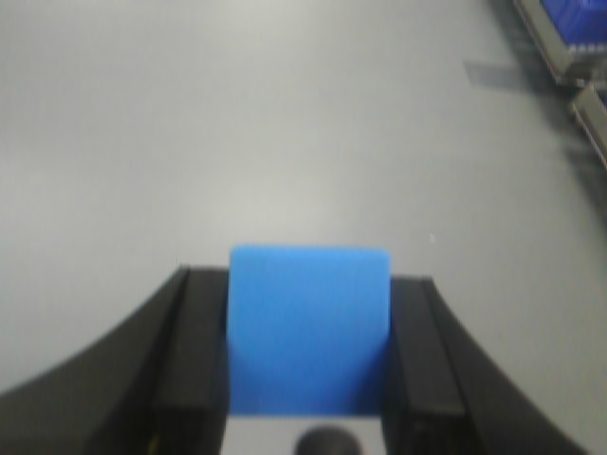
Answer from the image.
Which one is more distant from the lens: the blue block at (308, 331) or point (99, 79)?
Point (99, 79), by depth.
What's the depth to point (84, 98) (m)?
1.36 meters or so.
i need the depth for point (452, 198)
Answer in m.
About 1.43 meters.
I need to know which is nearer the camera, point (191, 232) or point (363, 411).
I'd say point (363, 411).
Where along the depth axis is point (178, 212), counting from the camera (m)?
I'd estimate 1.21 meters.
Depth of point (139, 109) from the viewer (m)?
Point (139, 109) sits about 1.38 meters away.
